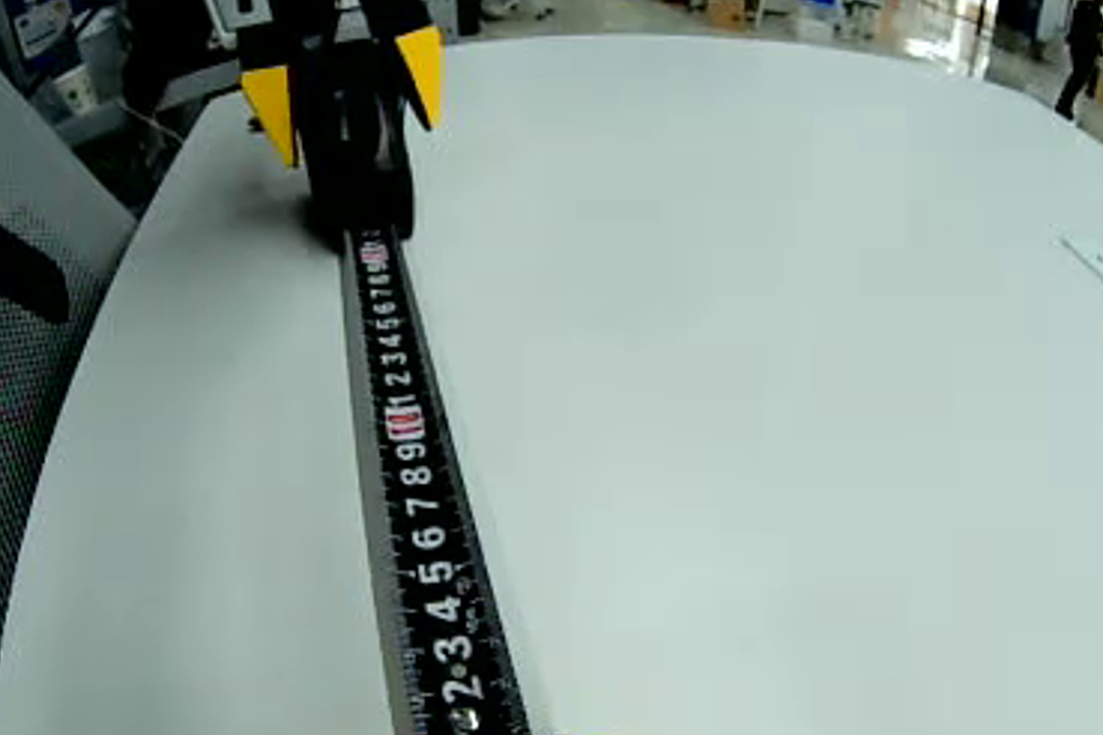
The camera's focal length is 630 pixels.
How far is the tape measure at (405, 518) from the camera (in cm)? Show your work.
Real size ≈ 2.7 cm
Opposite edges: (369, 528), (467, 503)
Size in the image = √((467 − 369)² + (528 − 503)²) = 101 px
Depth = focal length × real size / size in the image = 630 × 2.7 / 101 = 16.8 cm
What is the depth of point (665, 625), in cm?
14.7
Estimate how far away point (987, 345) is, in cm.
20.4
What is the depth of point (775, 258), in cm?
24.4
